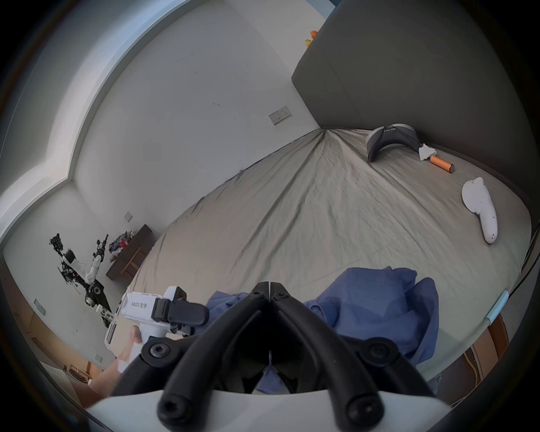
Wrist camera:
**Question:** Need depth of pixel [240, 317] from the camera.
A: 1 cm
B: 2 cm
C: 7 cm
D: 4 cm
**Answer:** C

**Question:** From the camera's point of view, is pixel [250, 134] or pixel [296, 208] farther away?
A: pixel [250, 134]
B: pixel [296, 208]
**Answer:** A

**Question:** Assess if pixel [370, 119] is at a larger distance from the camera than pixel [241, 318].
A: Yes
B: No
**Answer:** A

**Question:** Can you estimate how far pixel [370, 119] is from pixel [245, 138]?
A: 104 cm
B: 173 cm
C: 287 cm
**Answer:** A

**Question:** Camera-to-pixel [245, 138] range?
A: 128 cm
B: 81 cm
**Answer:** A

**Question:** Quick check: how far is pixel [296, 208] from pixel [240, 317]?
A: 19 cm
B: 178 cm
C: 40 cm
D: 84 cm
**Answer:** C

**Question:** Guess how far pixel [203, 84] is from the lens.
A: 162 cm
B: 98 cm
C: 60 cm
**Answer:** B

